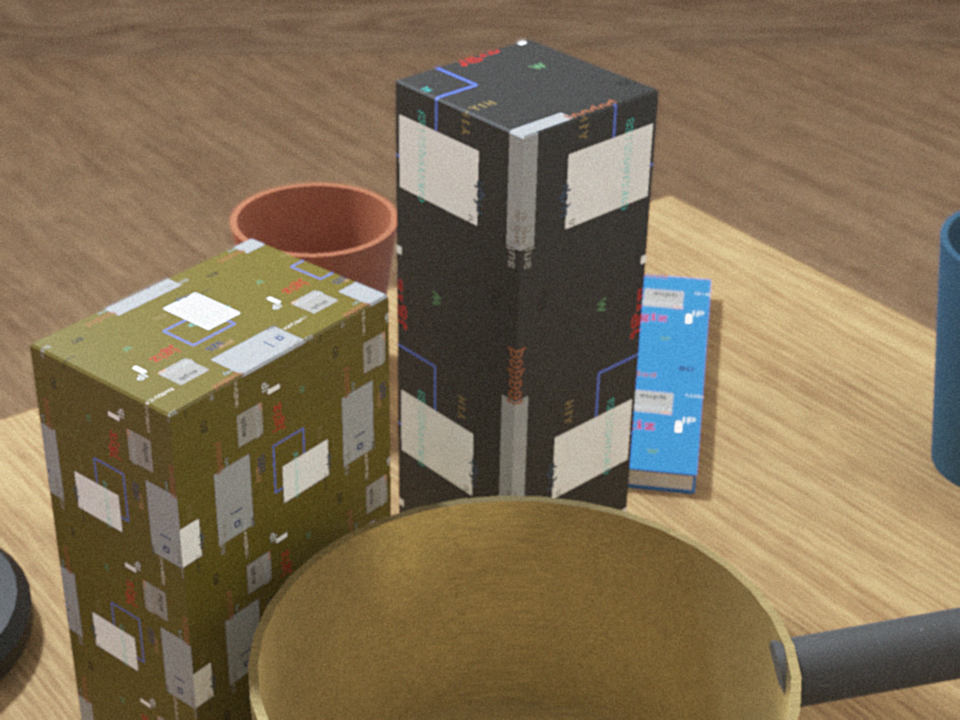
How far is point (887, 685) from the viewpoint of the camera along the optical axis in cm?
52.5

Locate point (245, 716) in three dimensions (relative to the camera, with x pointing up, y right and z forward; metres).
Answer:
(-0.124, -0.082, 0.587)

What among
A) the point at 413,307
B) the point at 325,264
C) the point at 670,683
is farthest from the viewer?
the point at 325,264

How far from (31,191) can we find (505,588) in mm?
2734

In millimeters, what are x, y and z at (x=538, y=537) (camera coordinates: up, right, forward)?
(-63, 21, 599)

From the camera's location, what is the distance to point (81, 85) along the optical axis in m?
3.63

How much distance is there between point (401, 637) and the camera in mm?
607

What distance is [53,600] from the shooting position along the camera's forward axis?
0.69 meters

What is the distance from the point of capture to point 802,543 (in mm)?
731

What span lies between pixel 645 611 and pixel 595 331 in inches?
4.28

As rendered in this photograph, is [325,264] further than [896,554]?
Yes

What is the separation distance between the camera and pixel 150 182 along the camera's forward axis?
3219 mm

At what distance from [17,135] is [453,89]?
2.97m

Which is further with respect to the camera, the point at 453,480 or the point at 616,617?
the point at 453,480

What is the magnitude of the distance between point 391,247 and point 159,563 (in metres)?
0.29

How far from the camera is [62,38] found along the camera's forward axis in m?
3.75

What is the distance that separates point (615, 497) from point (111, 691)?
218 mm

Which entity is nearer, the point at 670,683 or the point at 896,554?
the point at 670,683

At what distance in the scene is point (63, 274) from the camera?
9.495 feet

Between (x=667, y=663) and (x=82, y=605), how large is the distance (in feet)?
0.68

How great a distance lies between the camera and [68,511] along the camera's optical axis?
1.851ft

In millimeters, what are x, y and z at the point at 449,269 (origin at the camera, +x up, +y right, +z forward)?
(34, -11, 624)

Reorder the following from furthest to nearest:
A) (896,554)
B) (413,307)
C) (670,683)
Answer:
(896,554) > (413,307) > (670,683)
